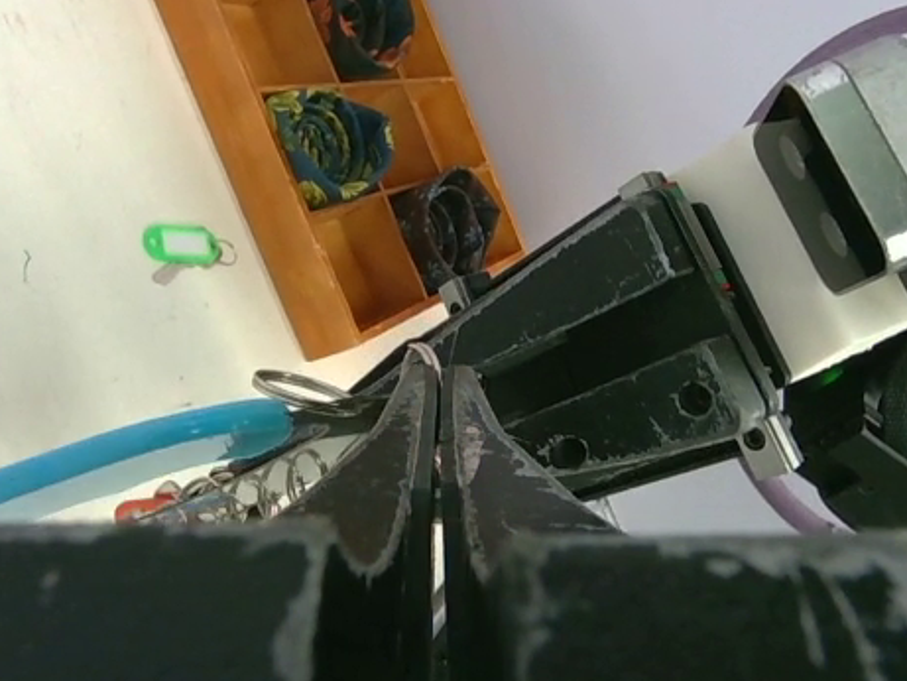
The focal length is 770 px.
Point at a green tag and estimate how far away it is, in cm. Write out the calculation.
Pixel: (187, 245)
Opposite edges: (142, 241), (220, 247)
Size in pixels = √((220 - 142)² + (247 - 241)²) = 78 px
Real size ≈ 4.9 cm
Distance from the camera = focal length × real size / size in pixels = 770 × 4.9 / 78 = 48.4 cm
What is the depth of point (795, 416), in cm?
26.6
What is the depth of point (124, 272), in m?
0.423
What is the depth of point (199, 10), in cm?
47.7
